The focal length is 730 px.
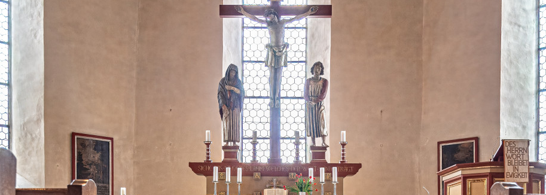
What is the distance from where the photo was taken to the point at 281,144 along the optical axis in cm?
1436

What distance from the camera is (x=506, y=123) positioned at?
12334 mm

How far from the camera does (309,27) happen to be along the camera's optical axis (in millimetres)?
14638

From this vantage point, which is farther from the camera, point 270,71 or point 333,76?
point 333,76

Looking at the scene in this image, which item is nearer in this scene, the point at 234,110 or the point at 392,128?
the point at 234,110

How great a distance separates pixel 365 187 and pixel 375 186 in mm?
188

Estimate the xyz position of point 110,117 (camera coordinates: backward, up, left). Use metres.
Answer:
(-13.20, -0.36, 2.92)

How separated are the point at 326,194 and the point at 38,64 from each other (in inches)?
220

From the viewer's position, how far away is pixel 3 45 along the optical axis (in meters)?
12.7

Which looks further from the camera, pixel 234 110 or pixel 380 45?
pixel 380 45

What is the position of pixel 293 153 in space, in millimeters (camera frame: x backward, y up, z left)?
(-14181, -1090, -409)

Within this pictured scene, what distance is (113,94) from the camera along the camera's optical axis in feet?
43.7

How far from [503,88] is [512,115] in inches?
19.5

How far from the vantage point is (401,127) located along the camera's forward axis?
13511 millimetres

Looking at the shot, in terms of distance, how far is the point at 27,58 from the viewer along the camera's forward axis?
41.1ft

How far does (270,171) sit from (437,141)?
13.1ft

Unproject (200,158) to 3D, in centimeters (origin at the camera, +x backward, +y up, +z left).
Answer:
(-1336, -112, 133)

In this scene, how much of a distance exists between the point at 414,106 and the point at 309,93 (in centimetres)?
332

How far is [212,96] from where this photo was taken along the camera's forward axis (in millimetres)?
13617

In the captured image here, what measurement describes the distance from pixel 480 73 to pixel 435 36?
3.92 ft

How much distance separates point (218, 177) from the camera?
1048 cm
